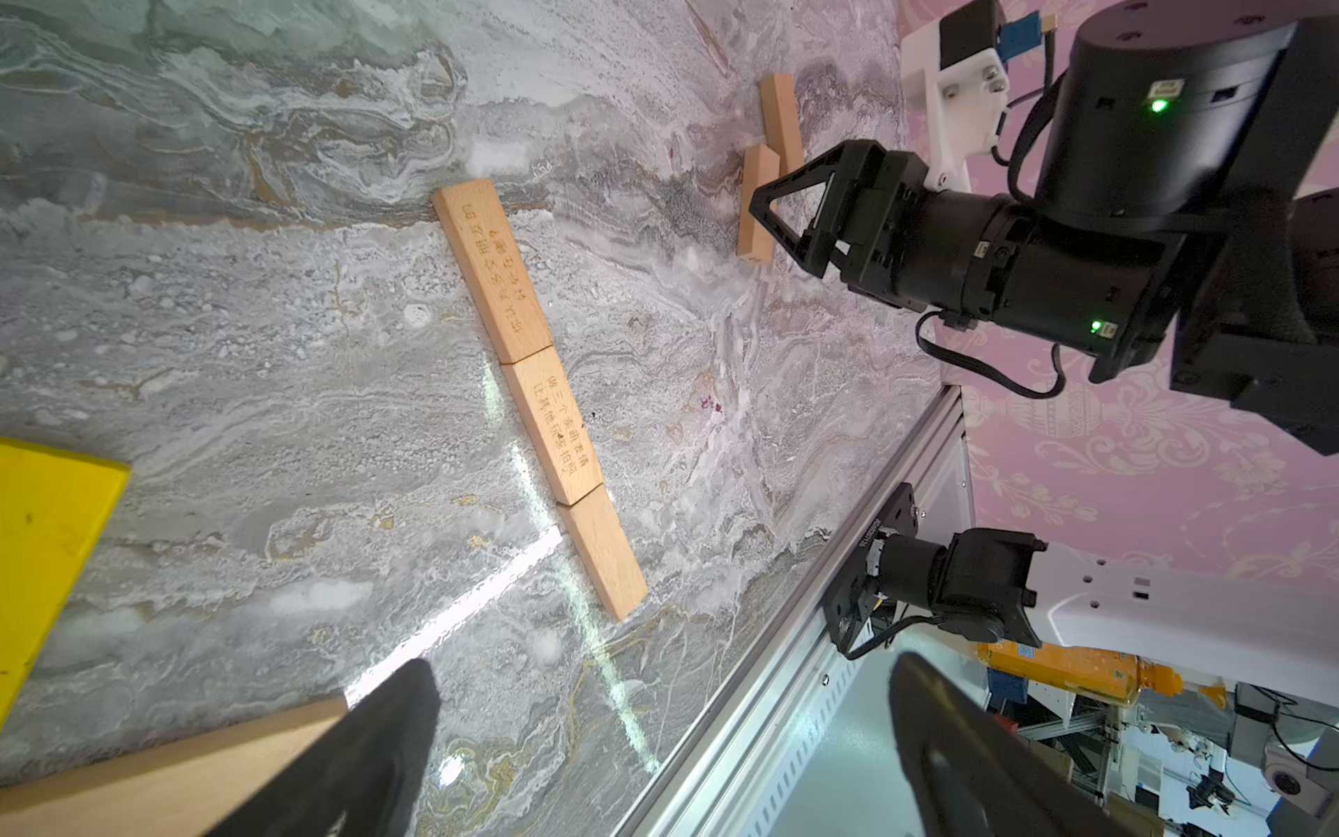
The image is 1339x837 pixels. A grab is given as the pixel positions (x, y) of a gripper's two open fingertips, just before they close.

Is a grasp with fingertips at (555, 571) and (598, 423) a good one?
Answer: Yes

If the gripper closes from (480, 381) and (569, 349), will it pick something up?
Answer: Yes

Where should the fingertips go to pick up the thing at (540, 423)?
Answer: [[512, 450], [587, 405]]

